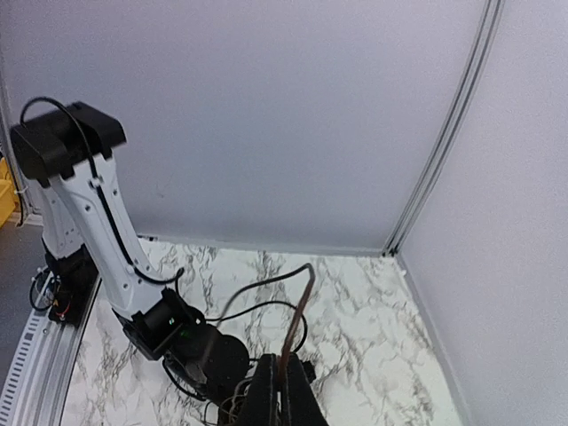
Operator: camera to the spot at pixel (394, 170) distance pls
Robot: 69.4 centimetres
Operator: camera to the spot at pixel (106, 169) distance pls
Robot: 26.0 centimetres
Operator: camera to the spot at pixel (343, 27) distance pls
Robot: 48.9 centimetres
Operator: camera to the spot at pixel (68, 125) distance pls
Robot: 26.0 centimetres
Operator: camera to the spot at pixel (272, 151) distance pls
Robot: 64.0 centimetres
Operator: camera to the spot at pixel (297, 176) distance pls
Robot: 68.2 centimetres
